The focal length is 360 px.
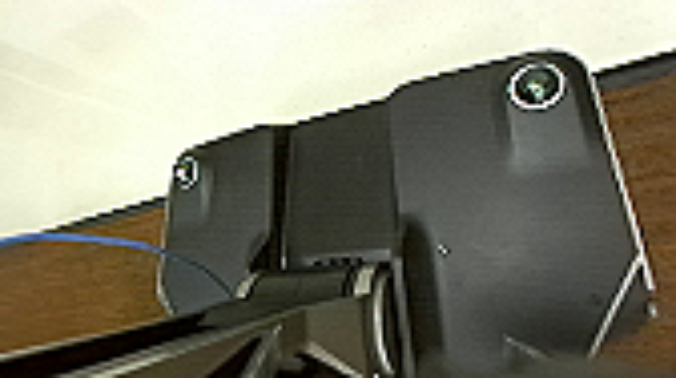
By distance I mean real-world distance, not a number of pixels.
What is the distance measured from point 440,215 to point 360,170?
14.6cm

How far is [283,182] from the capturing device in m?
0.57

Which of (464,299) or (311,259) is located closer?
(464,299)

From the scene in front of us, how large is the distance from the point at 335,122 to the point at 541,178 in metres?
0.30

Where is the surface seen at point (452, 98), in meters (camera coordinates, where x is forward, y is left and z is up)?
(0.448, -0.142, 0.111)

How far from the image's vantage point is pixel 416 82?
47.4 centimetres

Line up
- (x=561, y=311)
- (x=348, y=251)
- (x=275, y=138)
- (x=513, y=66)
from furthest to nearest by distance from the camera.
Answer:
(x=275, y=138)
(x=348, y=251)
(x=513, y=66)
(x=561, y=311)

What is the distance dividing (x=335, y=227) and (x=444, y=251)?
0.16m

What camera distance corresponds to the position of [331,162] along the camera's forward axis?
1.823 ft

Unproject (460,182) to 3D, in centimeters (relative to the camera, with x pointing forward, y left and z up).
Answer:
(42.4, -14.4, 0.7)

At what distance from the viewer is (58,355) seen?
0.595 feet

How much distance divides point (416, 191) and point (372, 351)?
19.1 centimetres

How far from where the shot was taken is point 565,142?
390 millimetres

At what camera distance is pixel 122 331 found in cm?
21.0

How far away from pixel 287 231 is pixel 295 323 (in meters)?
0.28

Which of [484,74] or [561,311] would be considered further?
[484,74]

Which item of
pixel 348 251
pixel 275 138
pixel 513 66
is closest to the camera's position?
pixel 513 66

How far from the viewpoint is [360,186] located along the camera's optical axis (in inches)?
20.38

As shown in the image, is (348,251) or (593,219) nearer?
(593,219)

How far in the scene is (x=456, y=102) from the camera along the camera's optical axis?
17.54 inches

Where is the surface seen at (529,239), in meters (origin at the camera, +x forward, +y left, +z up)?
(0.385, -0.203, -0.054)

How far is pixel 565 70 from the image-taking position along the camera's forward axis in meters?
0.40

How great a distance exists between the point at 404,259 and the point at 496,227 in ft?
0.36
